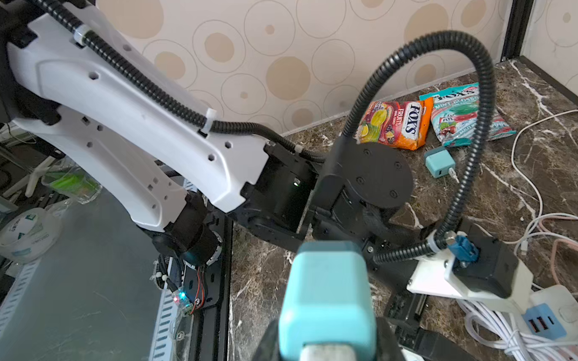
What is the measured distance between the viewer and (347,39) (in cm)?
61.3

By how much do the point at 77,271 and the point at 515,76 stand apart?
1006 mm

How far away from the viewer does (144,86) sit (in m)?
0.23

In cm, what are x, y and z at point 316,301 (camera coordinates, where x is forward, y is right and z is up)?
(7.9, 0.8, -3.1)

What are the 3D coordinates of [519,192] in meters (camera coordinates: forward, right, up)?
(0.413, 0.375, -0.019)

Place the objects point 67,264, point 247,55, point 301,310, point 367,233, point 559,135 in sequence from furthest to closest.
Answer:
1. point 67,264
2. point 247,55
3. point 559,135
4. point 367,233
5. point 301,310

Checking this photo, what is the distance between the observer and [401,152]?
21.47 inches

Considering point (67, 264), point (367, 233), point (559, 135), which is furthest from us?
point (67, 264)

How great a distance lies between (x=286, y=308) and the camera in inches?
3.20

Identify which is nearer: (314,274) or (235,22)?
(314,274)

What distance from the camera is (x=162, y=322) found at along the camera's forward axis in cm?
50.9

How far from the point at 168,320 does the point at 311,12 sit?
0.59 metres

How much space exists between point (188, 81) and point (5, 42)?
46.7 centimetres

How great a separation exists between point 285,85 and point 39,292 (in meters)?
0.65

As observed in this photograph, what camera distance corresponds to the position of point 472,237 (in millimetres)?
204

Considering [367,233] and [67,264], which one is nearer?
[367,233]

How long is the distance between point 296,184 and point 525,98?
56.0 cm

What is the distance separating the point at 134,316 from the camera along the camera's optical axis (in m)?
0.54

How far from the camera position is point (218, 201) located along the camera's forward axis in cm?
25.3

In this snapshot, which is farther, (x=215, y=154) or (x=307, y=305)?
(x=215, y=154)

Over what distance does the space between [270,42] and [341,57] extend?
0.16 m

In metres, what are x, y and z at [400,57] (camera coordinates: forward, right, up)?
(0.152, 0.063, 0.065)

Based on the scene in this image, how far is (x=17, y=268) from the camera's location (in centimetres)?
72.0
